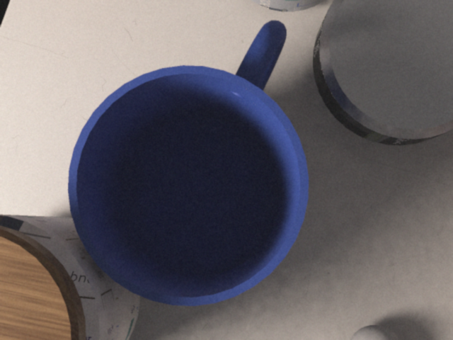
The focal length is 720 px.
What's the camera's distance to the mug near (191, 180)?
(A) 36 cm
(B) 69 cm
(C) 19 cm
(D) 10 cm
A
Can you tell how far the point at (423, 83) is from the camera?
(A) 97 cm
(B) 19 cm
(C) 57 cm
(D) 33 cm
D
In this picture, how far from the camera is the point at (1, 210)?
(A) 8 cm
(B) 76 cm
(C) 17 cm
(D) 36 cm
D
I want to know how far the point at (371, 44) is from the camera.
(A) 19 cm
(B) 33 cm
B
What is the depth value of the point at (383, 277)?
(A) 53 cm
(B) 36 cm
B
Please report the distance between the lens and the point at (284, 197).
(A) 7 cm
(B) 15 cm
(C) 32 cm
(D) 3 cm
C
